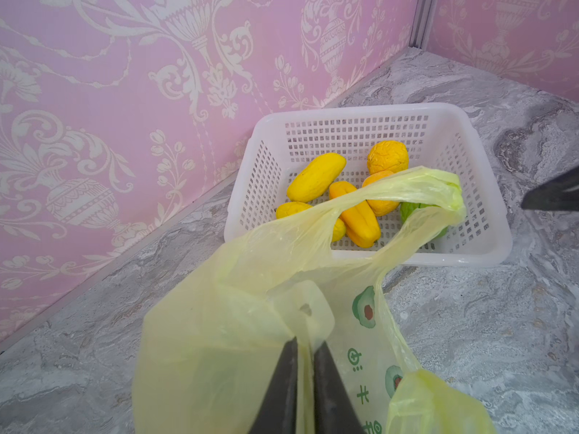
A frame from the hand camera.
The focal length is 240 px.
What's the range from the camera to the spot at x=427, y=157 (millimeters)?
I'd say 429 millimeters.
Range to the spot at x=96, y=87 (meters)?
It's 0.342 meters away.
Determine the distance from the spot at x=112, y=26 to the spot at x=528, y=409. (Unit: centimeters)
They're about 65.5 centimeters apart.
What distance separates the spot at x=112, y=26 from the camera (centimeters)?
Roughly 31.6 centimeters from the viewpoint.
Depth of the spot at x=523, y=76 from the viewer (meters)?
0.552 meters, roughly.
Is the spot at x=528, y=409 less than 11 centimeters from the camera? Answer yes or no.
No
